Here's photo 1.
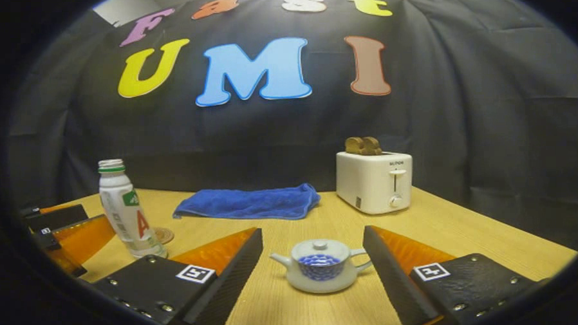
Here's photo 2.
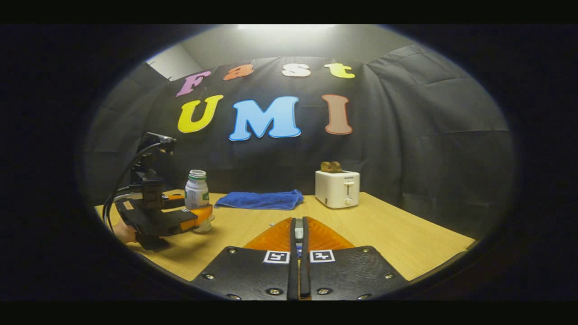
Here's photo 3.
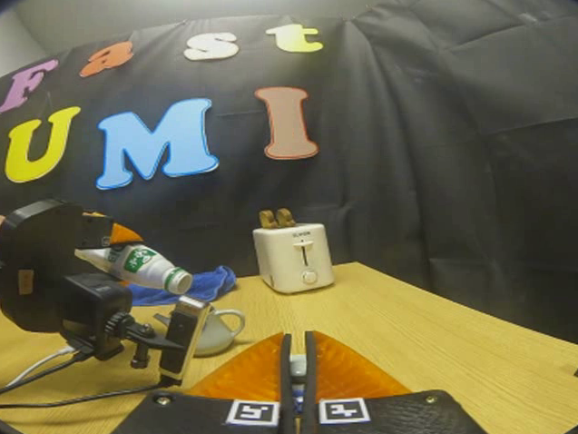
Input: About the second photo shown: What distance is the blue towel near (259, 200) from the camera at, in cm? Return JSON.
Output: {"result_cm": 55.6}
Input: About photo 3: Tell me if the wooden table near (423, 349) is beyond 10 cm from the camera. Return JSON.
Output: {"result": true}
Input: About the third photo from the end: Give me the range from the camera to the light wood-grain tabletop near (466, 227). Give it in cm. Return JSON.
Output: {"result_cm": 25.5}
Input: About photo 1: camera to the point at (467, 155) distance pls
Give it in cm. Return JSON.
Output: {"result_cm": 45.2}
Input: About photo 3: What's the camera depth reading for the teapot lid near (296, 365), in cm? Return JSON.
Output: {"result_cm": 10.1}
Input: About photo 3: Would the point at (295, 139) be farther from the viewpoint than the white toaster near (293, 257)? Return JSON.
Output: {"result": true}
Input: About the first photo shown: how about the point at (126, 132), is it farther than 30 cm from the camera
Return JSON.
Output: {"result": true}
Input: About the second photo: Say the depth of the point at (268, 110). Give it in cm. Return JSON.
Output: {"result_cm": 70.6}
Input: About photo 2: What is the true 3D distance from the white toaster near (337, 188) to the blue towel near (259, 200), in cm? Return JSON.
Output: {"result_cm": 30.5}
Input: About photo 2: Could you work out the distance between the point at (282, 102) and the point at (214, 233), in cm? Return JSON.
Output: {"result_cm": 73.6}
